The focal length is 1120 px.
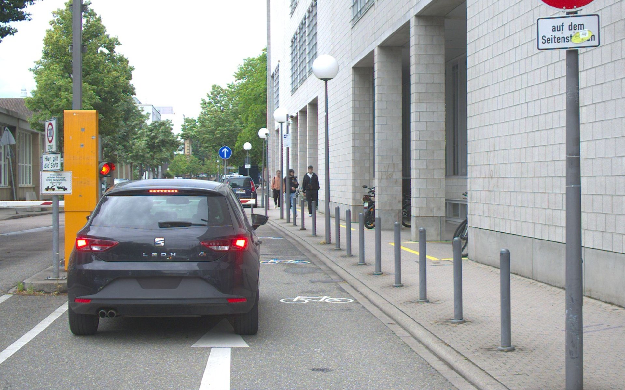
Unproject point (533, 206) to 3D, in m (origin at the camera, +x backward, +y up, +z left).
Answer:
(-15.13, -0.21, -3.02)

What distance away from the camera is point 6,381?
8.12m

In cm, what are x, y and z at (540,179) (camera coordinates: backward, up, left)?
(-1492, 15, -308)

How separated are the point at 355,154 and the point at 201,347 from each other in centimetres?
2593

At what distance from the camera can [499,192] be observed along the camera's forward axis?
1704 centimetres

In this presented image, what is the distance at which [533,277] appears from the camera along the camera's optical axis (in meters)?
15.2

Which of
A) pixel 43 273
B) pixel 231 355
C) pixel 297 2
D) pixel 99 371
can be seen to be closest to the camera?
pixel 99 371

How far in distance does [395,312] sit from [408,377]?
377 centimetres

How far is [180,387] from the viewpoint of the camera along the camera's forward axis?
790 centimetres

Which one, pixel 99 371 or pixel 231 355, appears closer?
pixel 99 371

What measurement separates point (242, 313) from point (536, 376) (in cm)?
270

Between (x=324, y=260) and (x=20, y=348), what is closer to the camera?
(x=20, y=348)

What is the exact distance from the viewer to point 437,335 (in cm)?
1038

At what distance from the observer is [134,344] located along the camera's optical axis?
9.87 m

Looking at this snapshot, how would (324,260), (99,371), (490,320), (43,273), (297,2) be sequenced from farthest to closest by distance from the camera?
(297,2), (324,260), (43,273), (490,320), (99,371)

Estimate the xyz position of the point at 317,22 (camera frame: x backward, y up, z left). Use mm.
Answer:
(-50135, 7516, -329)

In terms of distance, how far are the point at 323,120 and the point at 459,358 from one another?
4148cm

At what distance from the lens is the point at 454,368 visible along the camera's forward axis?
29.1ft

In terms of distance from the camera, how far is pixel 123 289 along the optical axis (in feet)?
31.2

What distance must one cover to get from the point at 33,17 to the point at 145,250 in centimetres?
2196

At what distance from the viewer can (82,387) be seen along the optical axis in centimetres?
797

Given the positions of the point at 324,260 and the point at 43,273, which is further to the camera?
the point at 324,260

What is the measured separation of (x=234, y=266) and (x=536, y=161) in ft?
21.3
